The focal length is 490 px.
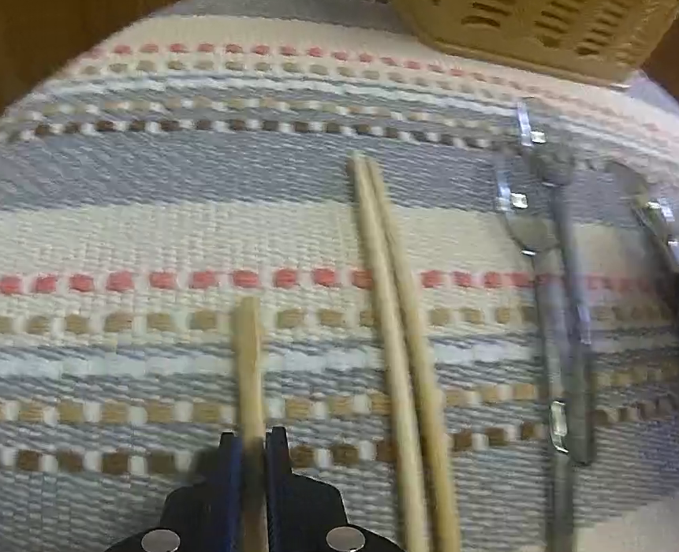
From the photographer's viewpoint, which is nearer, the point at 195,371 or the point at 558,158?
the point at 195,371

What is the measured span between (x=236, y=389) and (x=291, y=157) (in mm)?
92

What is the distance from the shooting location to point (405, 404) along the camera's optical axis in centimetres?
14.1

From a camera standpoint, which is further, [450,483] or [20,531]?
[450,483]

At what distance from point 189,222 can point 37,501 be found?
0.330ft

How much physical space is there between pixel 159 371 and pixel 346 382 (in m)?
0.06

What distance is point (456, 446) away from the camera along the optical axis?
141 millimetres

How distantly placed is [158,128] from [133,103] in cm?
2.0

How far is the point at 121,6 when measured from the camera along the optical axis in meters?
0.35

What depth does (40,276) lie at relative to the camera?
0.13 m

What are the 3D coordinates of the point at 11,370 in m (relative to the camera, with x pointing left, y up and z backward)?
(0.096, -0.026, -0.117)

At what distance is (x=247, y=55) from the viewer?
207 mm

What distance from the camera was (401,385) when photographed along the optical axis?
5.66 inches

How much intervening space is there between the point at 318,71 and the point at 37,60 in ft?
1.07

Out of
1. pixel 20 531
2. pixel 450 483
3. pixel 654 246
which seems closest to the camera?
pixel 20 531

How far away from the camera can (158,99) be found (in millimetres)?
182

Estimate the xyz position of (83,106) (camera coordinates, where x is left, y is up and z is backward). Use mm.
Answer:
(102, 73, -172)

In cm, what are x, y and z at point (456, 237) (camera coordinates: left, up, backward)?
(-4.5, 1.5, -18.0)

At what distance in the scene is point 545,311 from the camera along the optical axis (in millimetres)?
175

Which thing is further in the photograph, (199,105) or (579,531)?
(199,105)

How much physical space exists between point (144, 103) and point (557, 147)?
19.9 cm

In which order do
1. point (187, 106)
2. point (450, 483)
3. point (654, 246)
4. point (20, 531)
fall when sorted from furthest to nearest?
point (654, 246) > point (187, 106) > point (450, 483) > point (20, 531)

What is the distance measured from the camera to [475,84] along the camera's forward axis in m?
0.24
